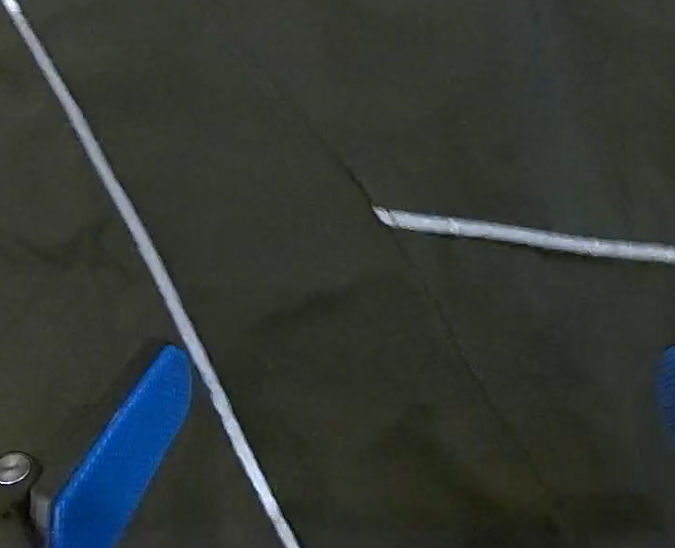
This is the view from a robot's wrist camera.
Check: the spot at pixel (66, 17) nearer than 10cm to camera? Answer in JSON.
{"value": false}
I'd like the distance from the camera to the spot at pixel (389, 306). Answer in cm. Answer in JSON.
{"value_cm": 13.4}
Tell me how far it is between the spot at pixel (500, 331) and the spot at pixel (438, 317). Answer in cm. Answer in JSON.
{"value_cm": 1.5}
